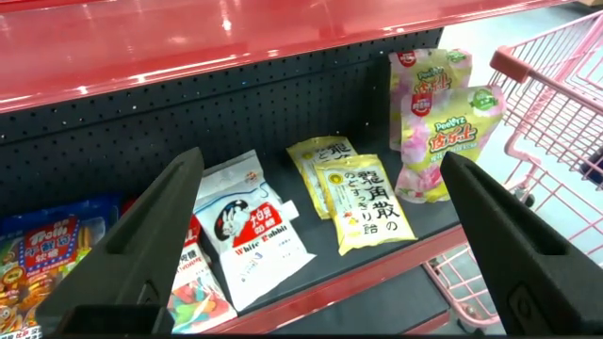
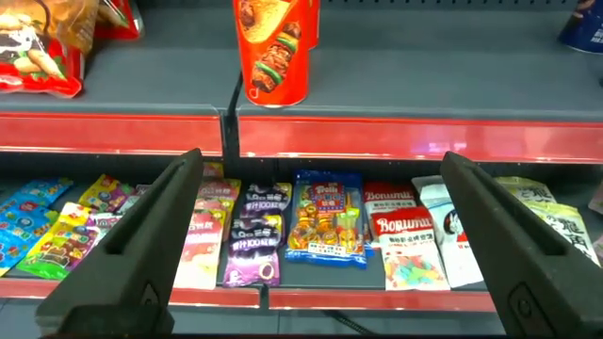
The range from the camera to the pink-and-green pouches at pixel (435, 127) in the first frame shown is 47.9cm.
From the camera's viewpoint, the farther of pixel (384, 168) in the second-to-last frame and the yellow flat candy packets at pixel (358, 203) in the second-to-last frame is pixel (384, 168) in the second-to-last frame.
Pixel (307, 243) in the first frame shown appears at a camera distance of 50.6cm.
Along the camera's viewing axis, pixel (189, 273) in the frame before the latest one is 43.7cm out.
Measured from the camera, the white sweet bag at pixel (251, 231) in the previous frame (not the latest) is 47.5cm away.
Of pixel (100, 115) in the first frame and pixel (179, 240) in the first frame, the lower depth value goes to pixel (179, 240) in the first frame.
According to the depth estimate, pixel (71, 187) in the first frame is 50.6cm from the camera.
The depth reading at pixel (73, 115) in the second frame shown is 30.7cm.
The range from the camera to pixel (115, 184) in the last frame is 73.8cm.
